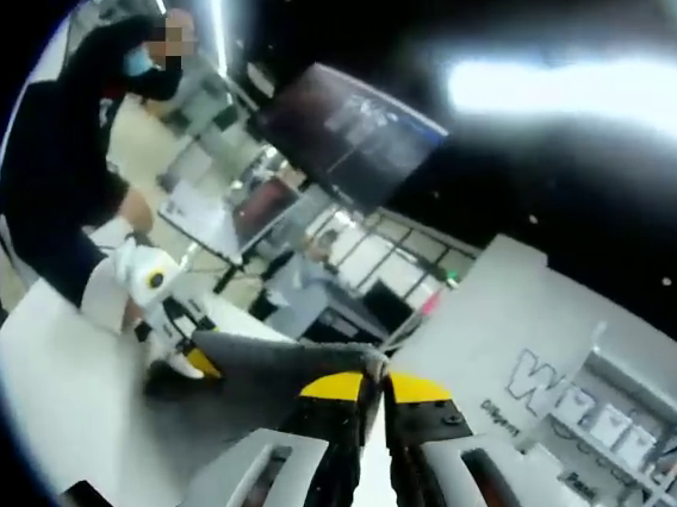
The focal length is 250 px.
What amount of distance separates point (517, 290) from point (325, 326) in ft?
6.888

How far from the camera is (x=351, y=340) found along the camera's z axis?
101.73 inches

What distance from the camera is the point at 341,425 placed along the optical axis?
0.067 meters

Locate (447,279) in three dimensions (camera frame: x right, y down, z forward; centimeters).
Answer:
(169.7, 40.3, 369.8)

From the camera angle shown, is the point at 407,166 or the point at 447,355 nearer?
the point at 407,166

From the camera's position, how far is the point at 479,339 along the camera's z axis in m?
2.248

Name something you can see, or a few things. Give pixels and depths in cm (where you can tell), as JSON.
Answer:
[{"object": "white table", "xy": [56, 377]}, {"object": "towel", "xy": [277, 360], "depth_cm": 17.2}, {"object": "person", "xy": [56, 187]}]

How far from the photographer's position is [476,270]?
2676mm

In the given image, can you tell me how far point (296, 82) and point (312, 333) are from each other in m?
2.143

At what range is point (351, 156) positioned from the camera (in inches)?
25.36

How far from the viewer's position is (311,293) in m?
2.495

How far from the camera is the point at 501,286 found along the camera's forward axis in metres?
2.392

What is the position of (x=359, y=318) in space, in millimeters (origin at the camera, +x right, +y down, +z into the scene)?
(205, 661, 2519)

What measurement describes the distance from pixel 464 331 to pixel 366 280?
253.7 cm

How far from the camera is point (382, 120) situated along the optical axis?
64.2 cm

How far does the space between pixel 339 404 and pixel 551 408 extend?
6.677 ft

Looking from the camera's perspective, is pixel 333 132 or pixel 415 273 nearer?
pixel 333 132

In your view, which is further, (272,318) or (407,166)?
(272,318)
